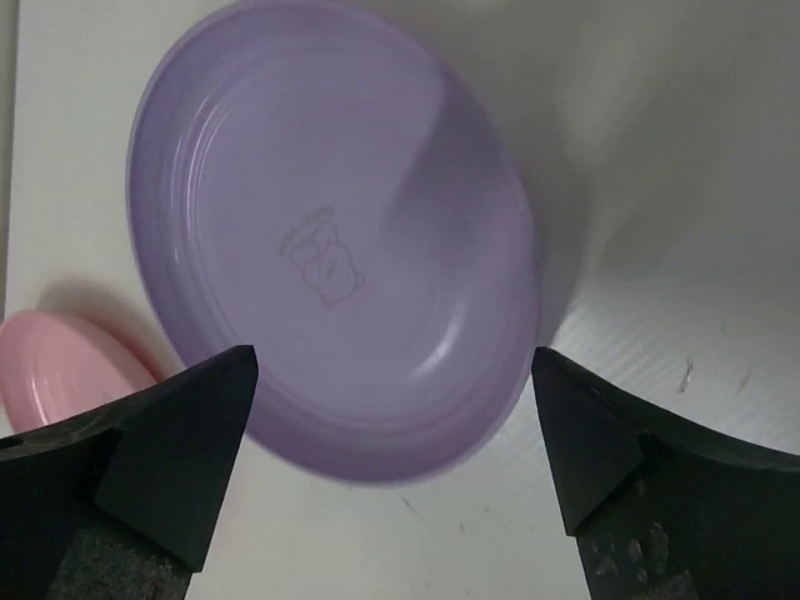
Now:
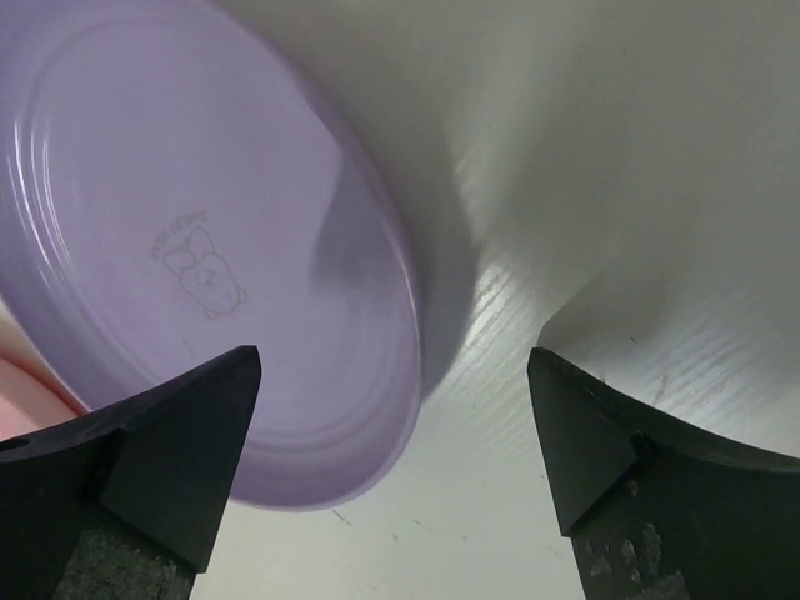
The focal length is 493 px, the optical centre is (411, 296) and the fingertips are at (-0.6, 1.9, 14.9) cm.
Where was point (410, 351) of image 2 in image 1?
[518, 327]
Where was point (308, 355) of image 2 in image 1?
[413, 335]
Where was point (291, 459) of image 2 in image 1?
[379, 439]
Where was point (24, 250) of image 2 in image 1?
[168, 249]
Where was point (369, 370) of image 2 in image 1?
[473, 349]
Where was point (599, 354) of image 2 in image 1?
[689, 342]
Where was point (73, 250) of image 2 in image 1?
[208, 251]
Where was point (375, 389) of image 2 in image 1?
[476, 367]
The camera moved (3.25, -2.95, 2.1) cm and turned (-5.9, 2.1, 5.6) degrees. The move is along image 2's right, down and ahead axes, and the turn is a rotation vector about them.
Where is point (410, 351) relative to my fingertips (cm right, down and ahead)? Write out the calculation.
Match in image 1: (518, 327)
Lens distortion: small
Without the rotation = (518, 327) rotated by (5.9, -2.1, -5.6) degrees = (499, 267)
Parallax in x = 499 − 410 = 89 px
Pixels from centre = 499 − 411 = 88 px
Depth = (focal length × move right − pixels from centre × move ahead) ÷ parallax = (493 × 3.25 − 88 × 2.1) ÷ 89 = (1602.25 − 184.8) ÷ 89 = 1417.45 ÷ 89 = 15.9 cm
Right of the camera = (x − centre x) × depth ÷ focal length = (410 − 411) × 15.9 ÷ 493 = 0.0 cm
Down from the camera = (y − centre y) × depth ÷ focal length = (351 − 296) × 15.9 ÷ 493 = 1.8 cm
From the fingertips = (right, down, depth) − fingertips = (0.0, 1.8, 15.9) − (-0.6, 1.9, 14.9) = (0.6, -0.1, 1.0) cm
Between the fingers? maybe
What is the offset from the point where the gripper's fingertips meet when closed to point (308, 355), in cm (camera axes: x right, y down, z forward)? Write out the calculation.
Match in image 1: (413, 335)
Lens distortion: small
Without the rotation = (413, 335) rotated by (5.9, -2.1, -5.6) degrees = (396, 285)
Parallax in x = 396 − 308 = 88 px
Pixels from centre = 396 − 411 = -15 px
Depth = (focal length × move right − pixels from centre × move ahead) ÷ parallax = (493 × 3.25 − (-15) × 2.1) ÷ 88 = (1602.25 − (-31.5)) ÷ 88 = 1633.75 ÷ 88 = 18.6 cm
Right of the camera = (x − centre x) × depth ÷ focal length = (308 − 411) × 18.6 ÷ 493 = -3.9 cm
Down from the camera = (y − centre y) × depth ÷ focal length = (355 − 296) × 18.6 ÷ 493 = 2.2 cm
From the fingertips = (right, down, depth) − fingertips = (-3.9, 2.2, 18.6) − (-0.6, 1.9, 14.9) = (-3.3, 0.3, 3.7) cm
Between the fingers? no
